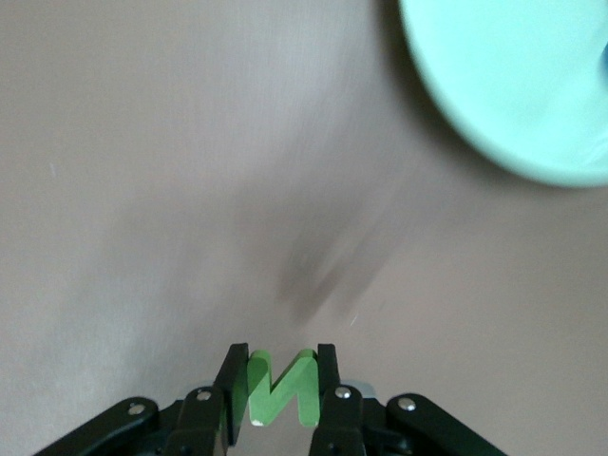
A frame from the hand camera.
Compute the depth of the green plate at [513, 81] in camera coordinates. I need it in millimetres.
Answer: 191 mm
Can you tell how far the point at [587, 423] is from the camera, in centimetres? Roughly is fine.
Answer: 24 cm
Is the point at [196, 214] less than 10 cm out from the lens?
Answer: no
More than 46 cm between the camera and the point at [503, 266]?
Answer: no
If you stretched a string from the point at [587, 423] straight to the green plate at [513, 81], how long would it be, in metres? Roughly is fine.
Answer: 0.22 m
